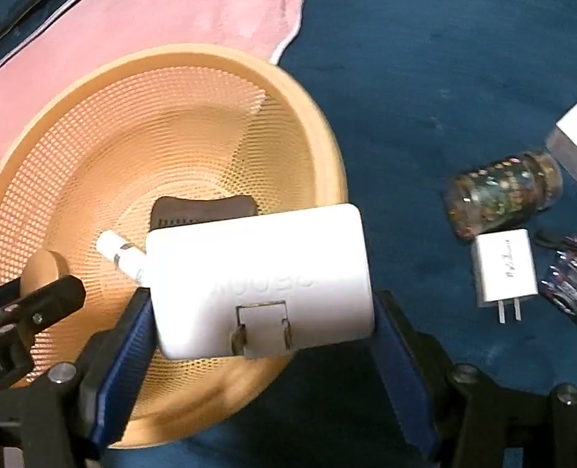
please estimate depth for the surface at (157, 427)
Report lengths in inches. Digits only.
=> 6.2
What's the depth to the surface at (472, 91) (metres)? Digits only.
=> 0.306
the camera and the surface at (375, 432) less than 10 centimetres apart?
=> nope
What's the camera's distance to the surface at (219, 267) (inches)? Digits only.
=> 4.3
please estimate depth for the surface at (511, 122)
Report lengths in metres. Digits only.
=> 0.285
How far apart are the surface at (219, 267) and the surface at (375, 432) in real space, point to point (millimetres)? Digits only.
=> 183
